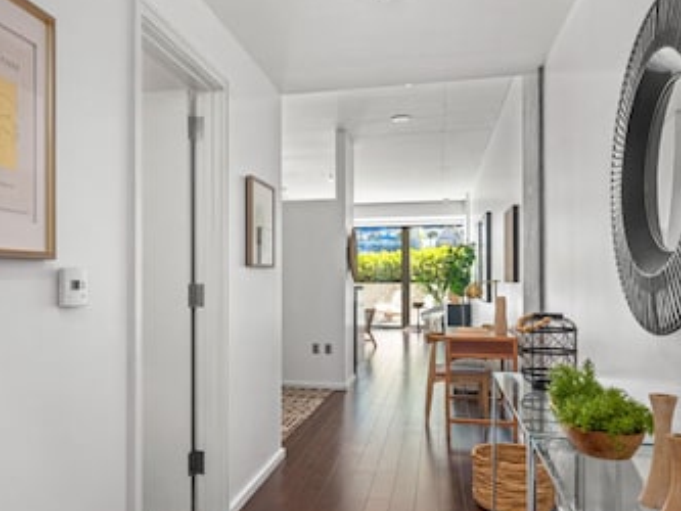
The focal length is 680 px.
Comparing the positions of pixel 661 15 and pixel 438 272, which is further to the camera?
pixel 438 272

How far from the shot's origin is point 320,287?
7212 millimetres

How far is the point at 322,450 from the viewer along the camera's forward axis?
4507 millimetres

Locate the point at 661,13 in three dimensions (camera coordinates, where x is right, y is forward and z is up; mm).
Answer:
(798, 1868, 608)

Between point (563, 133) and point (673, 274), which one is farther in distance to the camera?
point (563, 133)

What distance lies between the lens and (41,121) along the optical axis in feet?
5.37

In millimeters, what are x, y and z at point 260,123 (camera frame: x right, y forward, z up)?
(-471, 3932, 757)

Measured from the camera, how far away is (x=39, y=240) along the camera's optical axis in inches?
63.8

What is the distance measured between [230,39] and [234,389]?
1712mm

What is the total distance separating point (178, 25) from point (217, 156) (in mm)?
677

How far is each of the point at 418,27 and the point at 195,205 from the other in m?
1.37

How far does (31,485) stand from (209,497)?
1.61 meters

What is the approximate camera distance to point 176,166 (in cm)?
317

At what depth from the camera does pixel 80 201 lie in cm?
188

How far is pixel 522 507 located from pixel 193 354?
1707mm

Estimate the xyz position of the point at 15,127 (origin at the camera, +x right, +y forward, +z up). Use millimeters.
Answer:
(-760, 1522, 300)

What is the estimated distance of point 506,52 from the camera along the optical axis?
12.6 ft

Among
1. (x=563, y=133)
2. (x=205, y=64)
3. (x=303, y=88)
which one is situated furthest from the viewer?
(x=303, y=88)

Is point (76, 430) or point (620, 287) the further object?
point (620, 287)

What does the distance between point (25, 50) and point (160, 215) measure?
1621 millimetres

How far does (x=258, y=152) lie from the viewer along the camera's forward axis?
12.7ft

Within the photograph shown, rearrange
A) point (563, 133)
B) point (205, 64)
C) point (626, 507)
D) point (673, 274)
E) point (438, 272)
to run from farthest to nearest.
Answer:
point (438, 272) > point (563, 133) > point (205, 64) > point (673, 274) > point (626, 507)

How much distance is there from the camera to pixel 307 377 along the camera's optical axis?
710 cm
